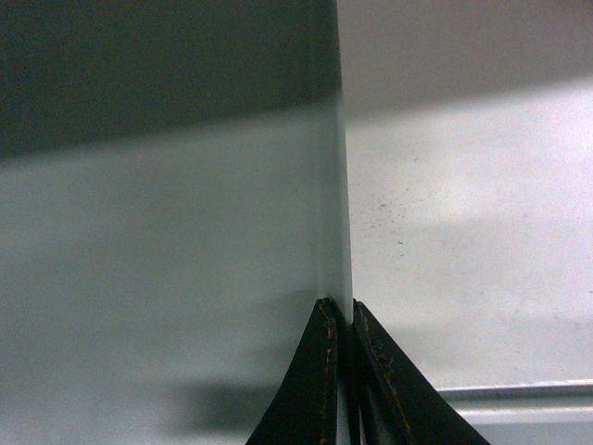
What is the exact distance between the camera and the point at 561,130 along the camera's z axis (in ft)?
0.544

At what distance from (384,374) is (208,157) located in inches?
3.45

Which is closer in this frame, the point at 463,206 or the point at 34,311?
the point at 34,311

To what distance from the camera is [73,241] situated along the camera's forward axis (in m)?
0.126

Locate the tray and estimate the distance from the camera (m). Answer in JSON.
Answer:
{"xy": [166, 259], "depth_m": 0.118}

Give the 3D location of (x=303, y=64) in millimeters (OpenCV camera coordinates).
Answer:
(0, -56, 125)

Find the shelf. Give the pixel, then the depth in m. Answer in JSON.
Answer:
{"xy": [463, 233], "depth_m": 0.159}

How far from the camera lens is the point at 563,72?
17.5 centimetres

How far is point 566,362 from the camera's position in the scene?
15.0 centimetres

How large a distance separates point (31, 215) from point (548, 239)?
0.649 feet

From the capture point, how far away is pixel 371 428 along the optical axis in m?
0.076

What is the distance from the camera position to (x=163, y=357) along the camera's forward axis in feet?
0.368

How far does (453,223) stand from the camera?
161mm

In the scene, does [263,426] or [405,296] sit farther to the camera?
[405,296]

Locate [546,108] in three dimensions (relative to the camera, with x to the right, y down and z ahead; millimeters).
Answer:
(111, -56, 171)

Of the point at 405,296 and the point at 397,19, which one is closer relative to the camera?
the point at 405,296

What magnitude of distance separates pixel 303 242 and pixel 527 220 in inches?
4.10

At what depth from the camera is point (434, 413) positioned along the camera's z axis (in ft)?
0.210

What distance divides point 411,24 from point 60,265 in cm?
20.2
